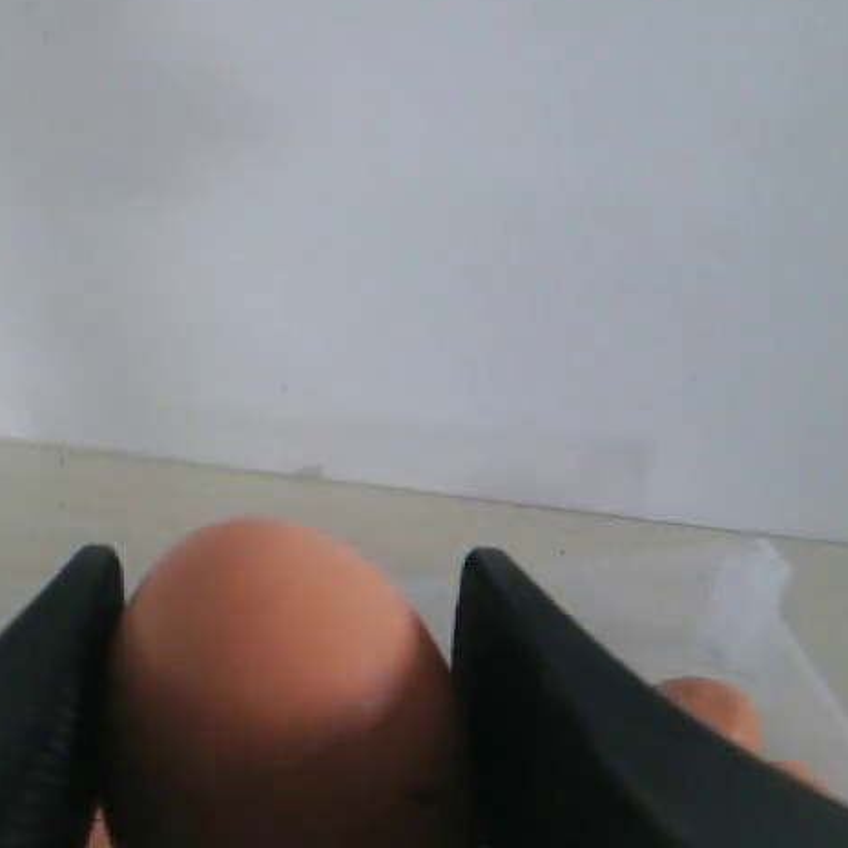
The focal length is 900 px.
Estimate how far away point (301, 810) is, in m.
0.087
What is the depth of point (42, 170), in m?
0.517
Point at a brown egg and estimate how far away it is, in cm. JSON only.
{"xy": [285, 706], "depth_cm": 9.1}
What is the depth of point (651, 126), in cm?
42.2
